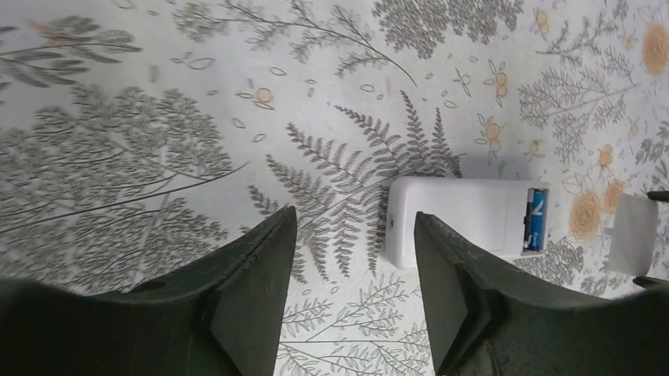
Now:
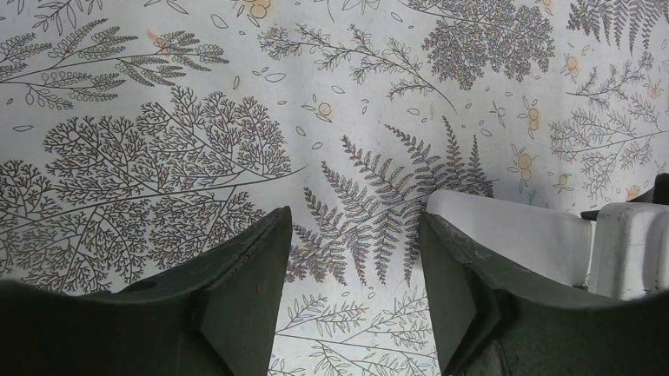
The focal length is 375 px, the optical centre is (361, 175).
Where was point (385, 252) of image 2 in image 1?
[346, 244]
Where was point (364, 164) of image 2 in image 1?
[315, 153]
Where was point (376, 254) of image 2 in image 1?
[337, 247]
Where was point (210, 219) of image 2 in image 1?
[143, 232]
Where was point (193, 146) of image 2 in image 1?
[110, 153]
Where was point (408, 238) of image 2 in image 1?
[371, 226]
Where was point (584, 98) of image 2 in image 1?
[555, 56]
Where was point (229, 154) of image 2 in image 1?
[157, 157]
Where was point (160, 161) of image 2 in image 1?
[73, 175]
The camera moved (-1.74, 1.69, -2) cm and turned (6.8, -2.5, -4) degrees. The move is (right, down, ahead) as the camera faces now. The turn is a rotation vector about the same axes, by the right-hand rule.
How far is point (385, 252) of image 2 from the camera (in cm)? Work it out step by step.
In image 1: (346, 244)
Lens distortion: small
With the camera's turn undone = (346, 244) rotated by (-6.8, 2.5, 4) degrees = (356, 290)
Shift in y = 290 - 252 = 38 px
Pixels from centre = 290 - 175 = 115 px
Depth = (focal length × move down - pixels from centre × move ahead) / shift = (375 × 1.69 - 115 × (-2)) / 38 = (633.75 - (-230)) / 38 = 863.75 / 38 = 22.7 cm
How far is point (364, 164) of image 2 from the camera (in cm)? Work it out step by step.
In image 1: (315, 153)
Lens distortion: small
With the camera's turn undone = (315, 153) rotated by (-6.8, 2.5, 4) degrees = (332, 195)
Shift in x = 332 - 364 = -32 px
Pixels from centre = 332 - 361 = -29 px
Depth = (focal length × move right - pixels from centre × move ahead) / shift = (375 × (-1.74) - (-29) × (-2)) / (-32) = (-652.5 - 58) / (-32) = -710.5 / (-32) = 22.2 cm
